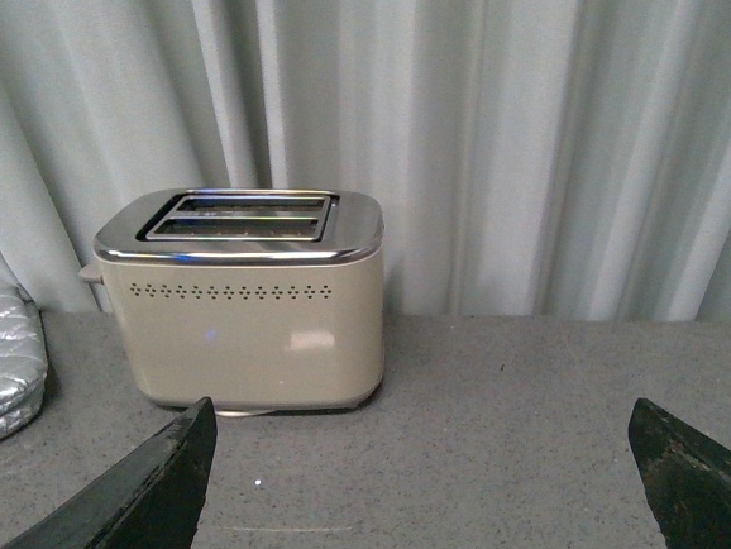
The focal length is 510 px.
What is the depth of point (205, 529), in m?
0.39
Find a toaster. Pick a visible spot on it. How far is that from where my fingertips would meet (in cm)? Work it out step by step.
Where the fingertips would meet: pixel (410, 411), depth ≈ 10.0 cm
Toaster: pixel (251, 304), depth ≈ 41.8 cm
Forward = object depth - fingertip depth = 41.8 - 10.0 = 31.8 cm
Right of the fingertips ≈ -10.7 cm
Down from the fingertips ≈ -1.8 cm
Straight-line distance = √(forward² + right² + down²) = √(31.8² + (-10.7)² + (-1.8)²) = 33.6 cm
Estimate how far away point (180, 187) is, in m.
0.57
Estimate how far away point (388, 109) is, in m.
0.55
